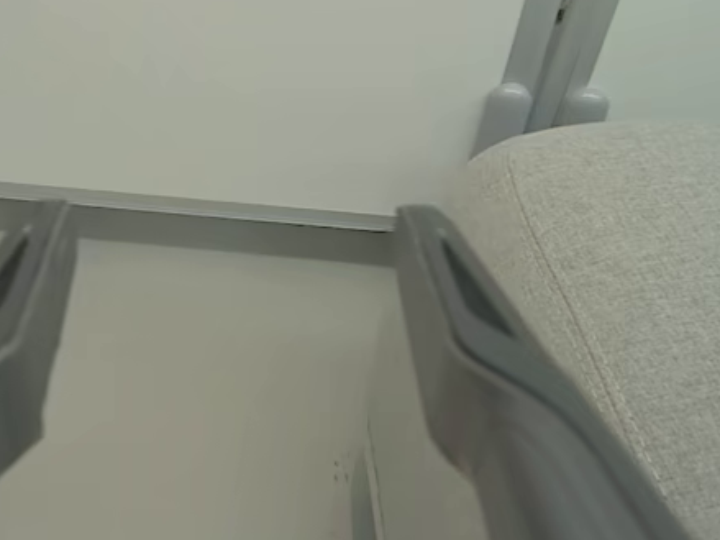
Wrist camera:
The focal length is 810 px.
### How far away from the viewer does pixel x=245, y=145 sit? Round it.
about 73 centimeters

### please estimate depth for pixel x=674, y=214
Round it.
about 39 centimeters

### From this vantage point, how far off is pixel x=191, y=255? Round it.
about 79 centimeters

